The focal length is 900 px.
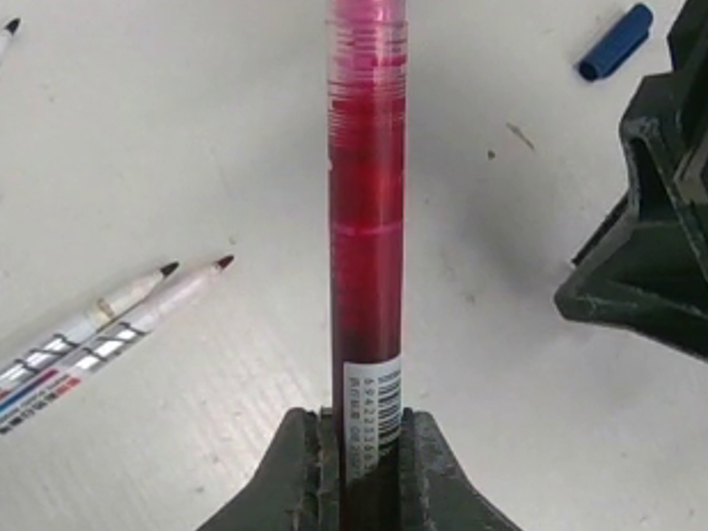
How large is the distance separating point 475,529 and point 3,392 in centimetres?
23.3

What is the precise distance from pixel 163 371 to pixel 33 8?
140 mm

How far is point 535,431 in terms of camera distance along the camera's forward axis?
33.8 cm

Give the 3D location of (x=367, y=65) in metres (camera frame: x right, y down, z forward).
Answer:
(0.002, -0.024, 0.108)

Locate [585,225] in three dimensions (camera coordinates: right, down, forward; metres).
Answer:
(0.095, -0.016, 0.366)

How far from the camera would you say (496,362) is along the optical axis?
0.341 meters

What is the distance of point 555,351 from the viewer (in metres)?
0.349

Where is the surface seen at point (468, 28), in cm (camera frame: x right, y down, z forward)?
(4.7, -9.7, 37.6)

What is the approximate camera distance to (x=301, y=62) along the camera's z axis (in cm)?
35.2

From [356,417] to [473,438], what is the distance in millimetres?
217

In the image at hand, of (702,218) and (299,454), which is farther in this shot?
(702,218)

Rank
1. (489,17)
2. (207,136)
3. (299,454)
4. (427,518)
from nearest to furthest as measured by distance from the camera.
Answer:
(427,518) < (299,454) < (207,136) < (489,17)

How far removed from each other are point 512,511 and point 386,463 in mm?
219

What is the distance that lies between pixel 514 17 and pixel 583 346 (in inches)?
5.57

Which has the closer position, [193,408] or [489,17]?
[193,408]

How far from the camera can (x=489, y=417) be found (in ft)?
1.099

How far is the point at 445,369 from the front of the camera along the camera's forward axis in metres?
0.335

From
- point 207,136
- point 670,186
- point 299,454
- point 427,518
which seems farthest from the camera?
point 207,136

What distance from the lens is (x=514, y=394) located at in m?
0.340

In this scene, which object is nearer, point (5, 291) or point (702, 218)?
point (702, 218)

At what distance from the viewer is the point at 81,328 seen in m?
0.299

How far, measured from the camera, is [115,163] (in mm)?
323

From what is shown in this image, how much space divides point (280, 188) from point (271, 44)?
2.29 inches
